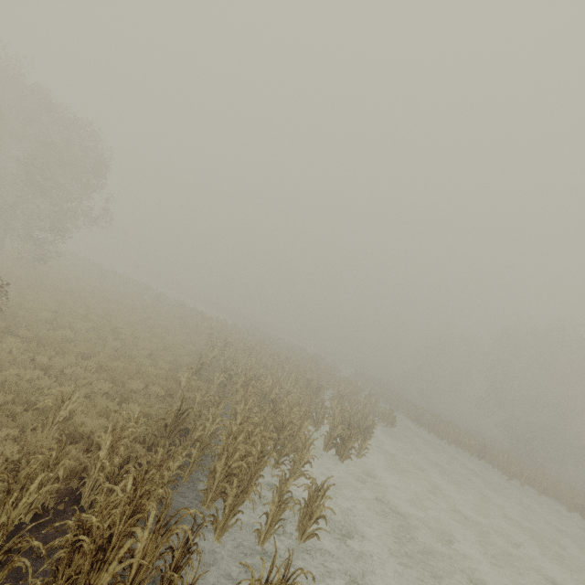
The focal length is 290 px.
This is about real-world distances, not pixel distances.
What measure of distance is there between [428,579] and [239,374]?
988 centimetres

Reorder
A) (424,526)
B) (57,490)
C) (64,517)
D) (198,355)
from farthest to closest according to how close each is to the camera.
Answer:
(198,355) > (424,526) > (57,490) > (64,517)

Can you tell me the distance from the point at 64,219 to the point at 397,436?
3194cm

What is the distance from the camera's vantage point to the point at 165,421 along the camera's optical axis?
7.61 meters

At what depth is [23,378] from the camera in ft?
27.1

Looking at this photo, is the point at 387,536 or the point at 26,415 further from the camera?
the point at 387,536

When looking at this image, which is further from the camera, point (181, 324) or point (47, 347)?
point (181, 324)

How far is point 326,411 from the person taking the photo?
15.9 metres

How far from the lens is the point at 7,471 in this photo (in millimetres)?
5738

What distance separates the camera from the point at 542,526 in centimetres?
1723

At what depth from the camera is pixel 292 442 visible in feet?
34.5

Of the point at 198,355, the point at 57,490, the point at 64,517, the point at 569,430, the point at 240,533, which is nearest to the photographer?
the point at 64,517

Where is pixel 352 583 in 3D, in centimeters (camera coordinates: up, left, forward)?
(-699, -144, 702)

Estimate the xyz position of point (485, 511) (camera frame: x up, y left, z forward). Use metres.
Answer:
(-11.79, -10.41, 15.76)

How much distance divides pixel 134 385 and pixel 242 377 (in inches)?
174

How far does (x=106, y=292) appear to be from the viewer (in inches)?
1003

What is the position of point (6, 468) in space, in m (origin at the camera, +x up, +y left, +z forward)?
(-3.48, 5.65, 5.79)

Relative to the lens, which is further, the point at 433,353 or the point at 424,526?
the point at 433,353

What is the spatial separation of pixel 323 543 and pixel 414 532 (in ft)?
16.2

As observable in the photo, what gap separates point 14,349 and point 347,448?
1324cm
